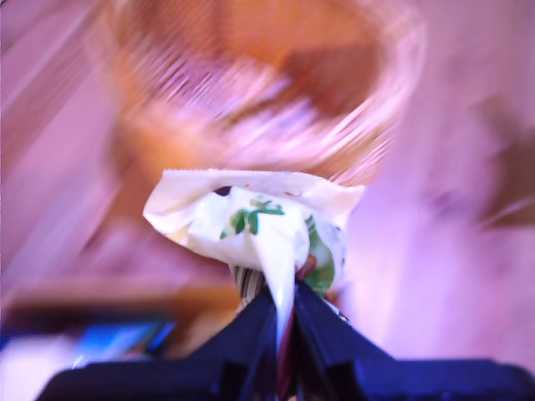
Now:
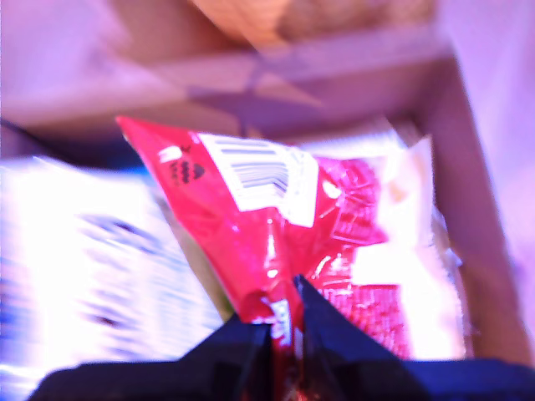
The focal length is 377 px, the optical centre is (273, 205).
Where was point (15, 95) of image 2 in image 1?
[44, 259]
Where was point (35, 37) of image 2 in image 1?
[62, 210]
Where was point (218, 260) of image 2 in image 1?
out of view
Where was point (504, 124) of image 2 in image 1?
[416, 281]
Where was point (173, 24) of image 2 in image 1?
hidden
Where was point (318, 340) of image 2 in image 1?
on the gripper
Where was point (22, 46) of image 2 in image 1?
[51, 217]
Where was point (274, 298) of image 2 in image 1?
moved
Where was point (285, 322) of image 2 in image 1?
moved
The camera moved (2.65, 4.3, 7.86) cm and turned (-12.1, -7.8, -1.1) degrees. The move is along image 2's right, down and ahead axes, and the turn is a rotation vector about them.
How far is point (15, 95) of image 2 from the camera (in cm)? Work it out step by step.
In image 1: (44, 259)
Lens distortion: small
Corrected for the turn = (44, 259) rotated by (12.1, 7.8, 1.1) degrees = (110, 174)
Shift in x = 110 - 15 = 95 px
Pixels from centre = 110 - 273 = -163 px
Depth = (focal length * move right - pixels from centre * move ahead) / shift = (377 * 2.65 - (-163) * 7.86) / 95 = (999.05 - (-1281.18)) / 95 = 2280.23 / 95 = 24.0 cm
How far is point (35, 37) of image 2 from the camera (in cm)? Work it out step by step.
In image 1: (62, 210)
Lens distortion: small
Corrected for the turn = (62, 210) rotated by (12.1, 7.8, 1.1) degrees = (122, 128)
Shift in y = 128 - 37 = 91 px
Pixels from centre = 128 - 205 = -77 px
Depth = (focal length * move down - pixels from centre * move ahead) / shift = (377 * 4.3 - (-77) * 7.86) / 91 = (1621.1 - (-605.22)) / 91 = 2226.32 / 91 = 24.5 cm
